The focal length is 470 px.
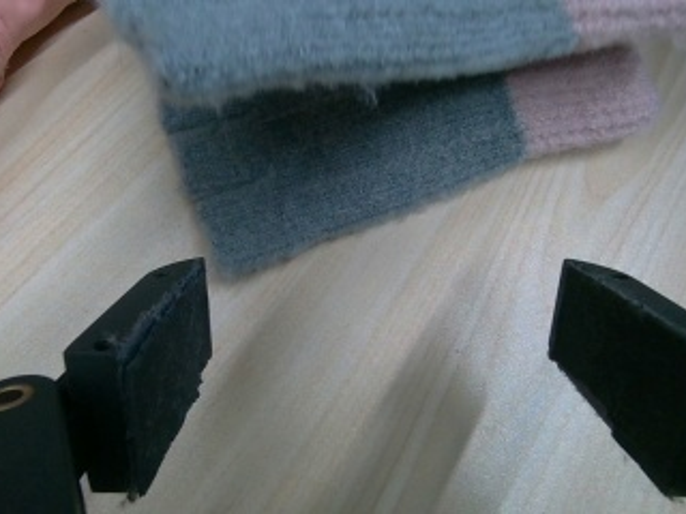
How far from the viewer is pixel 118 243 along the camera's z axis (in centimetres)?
12.7

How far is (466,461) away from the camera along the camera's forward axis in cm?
11.4

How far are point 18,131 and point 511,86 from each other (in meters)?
0.15

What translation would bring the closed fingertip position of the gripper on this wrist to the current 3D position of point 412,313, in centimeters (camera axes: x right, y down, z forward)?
(1.0, 0.8, 1.4)

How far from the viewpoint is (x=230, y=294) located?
125mm

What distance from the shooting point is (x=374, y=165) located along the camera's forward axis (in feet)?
0.45

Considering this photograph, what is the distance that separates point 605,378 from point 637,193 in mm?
99

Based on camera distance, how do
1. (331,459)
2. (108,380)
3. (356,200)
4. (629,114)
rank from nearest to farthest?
(108,380)
(331,459)
(356,200)
(629,114)

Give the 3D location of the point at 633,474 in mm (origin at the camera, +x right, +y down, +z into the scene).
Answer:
(74, 55, 117)

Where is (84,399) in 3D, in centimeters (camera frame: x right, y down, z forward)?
(-3.4, 1.9, 6.1)

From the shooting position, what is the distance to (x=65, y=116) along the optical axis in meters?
0.14

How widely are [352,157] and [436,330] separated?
0.06m

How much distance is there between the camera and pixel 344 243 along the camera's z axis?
134 mm

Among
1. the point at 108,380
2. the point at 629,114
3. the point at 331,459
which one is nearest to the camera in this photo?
the point at 108,380

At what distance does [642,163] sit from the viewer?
6.16 inches

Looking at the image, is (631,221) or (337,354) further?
(631,221)

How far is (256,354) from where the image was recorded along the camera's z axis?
0.390 ft

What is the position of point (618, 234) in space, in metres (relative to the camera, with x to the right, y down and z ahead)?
(0.086, -0.007, 0.145)

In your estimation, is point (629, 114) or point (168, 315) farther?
point (629, 114)

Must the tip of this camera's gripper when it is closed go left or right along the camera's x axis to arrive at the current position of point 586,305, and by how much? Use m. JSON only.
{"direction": "right", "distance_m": 0.033}

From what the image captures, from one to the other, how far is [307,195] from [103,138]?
0.213 ft

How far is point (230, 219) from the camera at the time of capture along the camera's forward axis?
0.417ft

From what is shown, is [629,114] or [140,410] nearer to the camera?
[140,410]

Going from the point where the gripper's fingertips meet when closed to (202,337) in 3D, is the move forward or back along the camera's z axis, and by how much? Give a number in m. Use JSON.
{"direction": "back", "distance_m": 0.026}

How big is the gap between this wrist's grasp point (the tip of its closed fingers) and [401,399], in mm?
30

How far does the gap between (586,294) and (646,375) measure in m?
0.02

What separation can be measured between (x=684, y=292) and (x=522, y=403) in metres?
0.07
